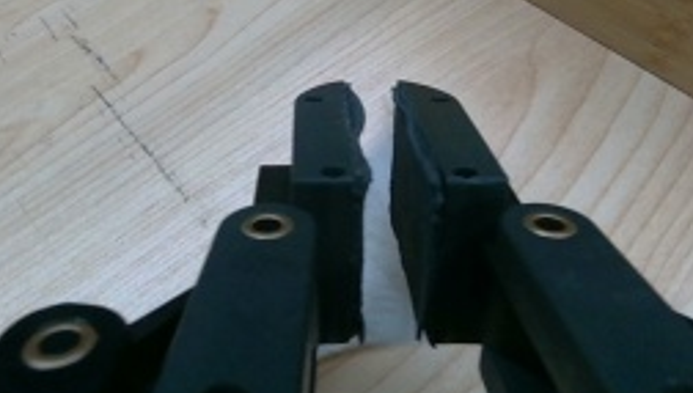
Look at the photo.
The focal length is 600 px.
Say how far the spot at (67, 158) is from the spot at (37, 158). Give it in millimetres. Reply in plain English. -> approx 10mm
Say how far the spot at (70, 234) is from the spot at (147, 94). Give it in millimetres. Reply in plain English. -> approx 55mm
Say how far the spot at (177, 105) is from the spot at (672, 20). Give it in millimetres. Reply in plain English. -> approx 158mm
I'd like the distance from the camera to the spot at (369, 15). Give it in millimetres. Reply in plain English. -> Approximately 217mm.
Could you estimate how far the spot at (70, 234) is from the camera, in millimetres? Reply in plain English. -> About 175mm.
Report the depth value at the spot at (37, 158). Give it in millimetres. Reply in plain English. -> It's 191mm away.
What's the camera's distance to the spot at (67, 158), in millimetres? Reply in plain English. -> Somewhere near 190mm.
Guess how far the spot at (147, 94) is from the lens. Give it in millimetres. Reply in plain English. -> About 202mm from the camera.
